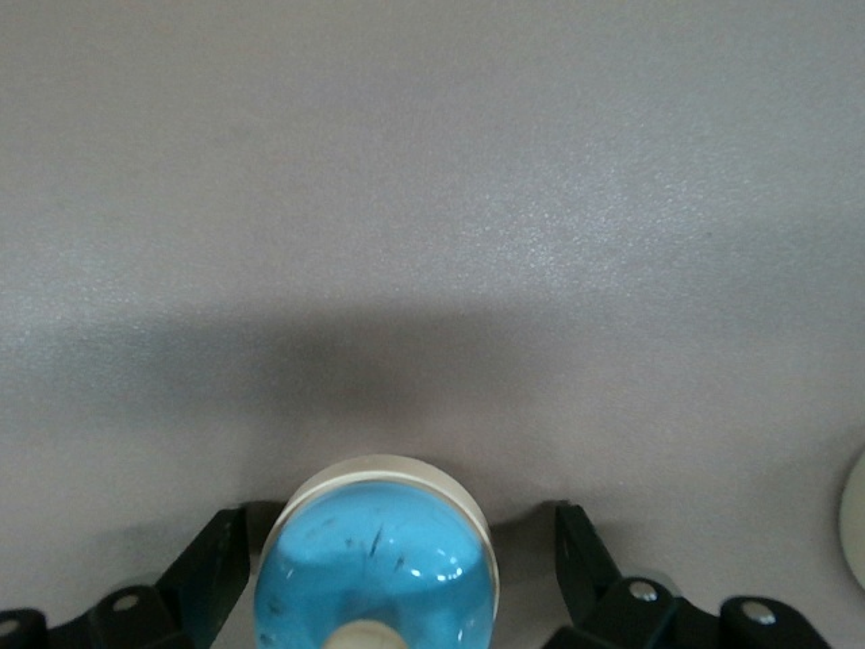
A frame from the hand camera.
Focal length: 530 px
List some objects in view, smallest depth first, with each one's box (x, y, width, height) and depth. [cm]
1. blue and white lid: [255, 456, 245, 193], 11.5 cm
2. white round object: [262, 454, 238, 156], 13.8 cm

